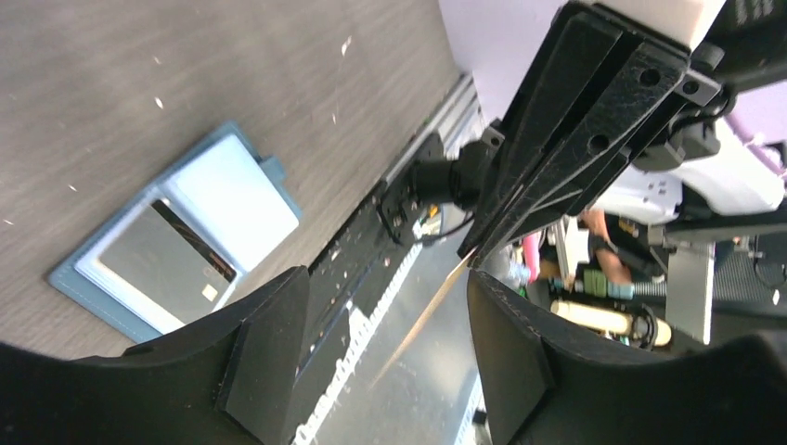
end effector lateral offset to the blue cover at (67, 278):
185 mm left.
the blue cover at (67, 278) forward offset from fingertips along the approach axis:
41 mm.
